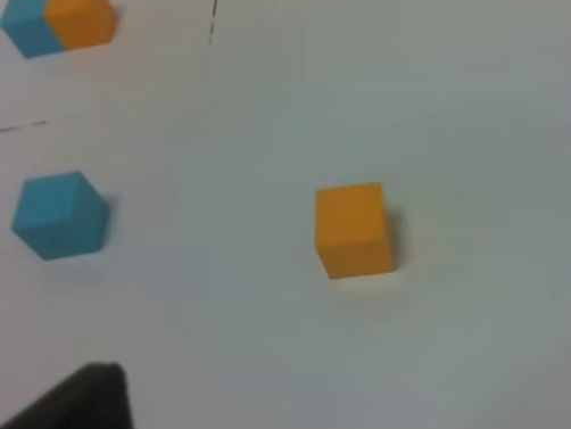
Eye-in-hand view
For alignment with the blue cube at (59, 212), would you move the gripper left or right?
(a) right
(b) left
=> (b) left
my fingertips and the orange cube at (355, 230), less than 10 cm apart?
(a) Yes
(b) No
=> (b) No
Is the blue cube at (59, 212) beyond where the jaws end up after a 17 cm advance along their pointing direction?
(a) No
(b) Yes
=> (b) Yes
